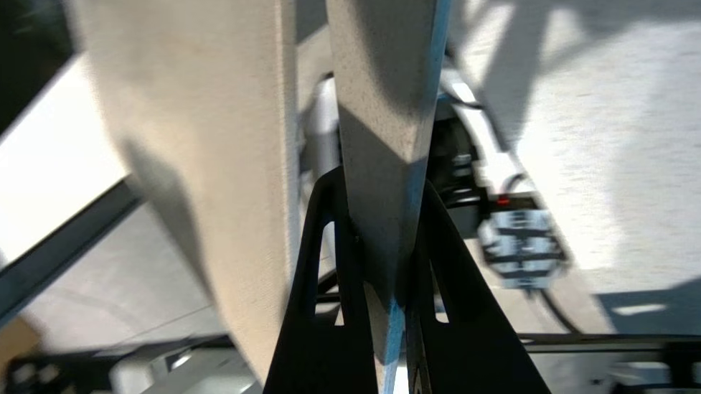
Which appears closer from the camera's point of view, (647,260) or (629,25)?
(629,25)

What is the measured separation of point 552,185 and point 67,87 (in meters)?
0.385

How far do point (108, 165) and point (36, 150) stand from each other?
0.078 meters

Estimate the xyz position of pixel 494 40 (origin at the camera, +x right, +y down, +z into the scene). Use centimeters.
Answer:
(8.7, -9.6, 28.6)

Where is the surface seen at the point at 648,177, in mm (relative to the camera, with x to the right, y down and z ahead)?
(196, -13, 310)

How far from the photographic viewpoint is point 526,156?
0.320m

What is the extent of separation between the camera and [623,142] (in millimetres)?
302

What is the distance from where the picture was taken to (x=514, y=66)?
290 millimetres

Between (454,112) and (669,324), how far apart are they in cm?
23.9

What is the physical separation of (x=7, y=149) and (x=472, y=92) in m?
0.429

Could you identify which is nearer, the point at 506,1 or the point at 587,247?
the point at 506,1

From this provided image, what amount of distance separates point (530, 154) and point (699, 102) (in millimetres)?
97

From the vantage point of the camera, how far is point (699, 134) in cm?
28.9

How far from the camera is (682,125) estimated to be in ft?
0.947

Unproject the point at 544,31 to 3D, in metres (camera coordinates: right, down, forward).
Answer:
(0.115, -0.098, 0.277)

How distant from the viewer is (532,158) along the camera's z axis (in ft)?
1.049

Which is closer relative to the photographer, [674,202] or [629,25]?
[629,25]

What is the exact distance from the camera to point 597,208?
32.9 cm

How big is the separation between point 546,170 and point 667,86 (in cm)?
8.4

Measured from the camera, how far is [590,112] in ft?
0.973

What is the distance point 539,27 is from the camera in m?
0.276
